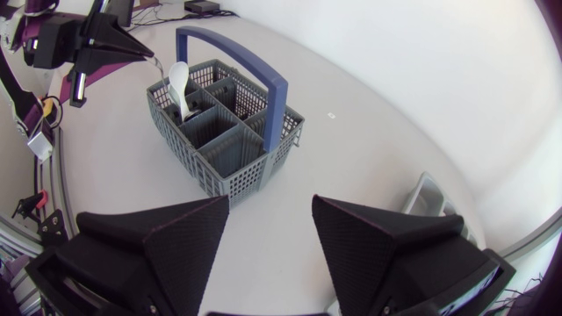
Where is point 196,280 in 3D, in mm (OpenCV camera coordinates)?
(-32, 56, 66)

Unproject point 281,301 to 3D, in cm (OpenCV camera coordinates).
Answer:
(1.2, 22.2, 22.6)

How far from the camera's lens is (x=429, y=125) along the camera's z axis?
518mm

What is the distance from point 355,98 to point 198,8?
3.053ft

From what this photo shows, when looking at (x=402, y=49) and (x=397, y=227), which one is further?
(x=402, y=49)

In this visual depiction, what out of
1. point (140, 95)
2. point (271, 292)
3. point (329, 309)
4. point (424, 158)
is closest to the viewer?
point (329, 309)

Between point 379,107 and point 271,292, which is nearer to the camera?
point 271,292

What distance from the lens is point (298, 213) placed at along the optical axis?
1.044 feet

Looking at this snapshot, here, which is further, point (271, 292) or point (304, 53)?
point (304, 53)

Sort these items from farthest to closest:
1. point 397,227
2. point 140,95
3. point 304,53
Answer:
1. point 304,53
2. point 140,95
3. point 397,227

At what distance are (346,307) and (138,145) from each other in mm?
419

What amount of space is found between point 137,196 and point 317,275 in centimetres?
32.3

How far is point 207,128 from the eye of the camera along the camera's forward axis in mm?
296

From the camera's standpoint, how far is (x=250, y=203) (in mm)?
316

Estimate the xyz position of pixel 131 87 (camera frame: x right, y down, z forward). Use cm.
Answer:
(-39.6, -16.9, 43.7)

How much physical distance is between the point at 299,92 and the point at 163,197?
1.363 feet

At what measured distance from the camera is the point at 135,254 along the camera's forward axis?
0.04 meters

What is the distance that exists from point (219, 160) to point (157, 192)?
14.0cm

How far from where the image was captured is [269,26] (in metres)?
0.80

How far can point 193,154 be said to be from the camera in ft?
0.73

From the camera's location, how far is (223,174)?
28.8cm

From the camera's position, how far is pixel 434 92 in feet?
1.50

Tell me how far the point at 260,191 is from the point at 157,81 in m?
0.42
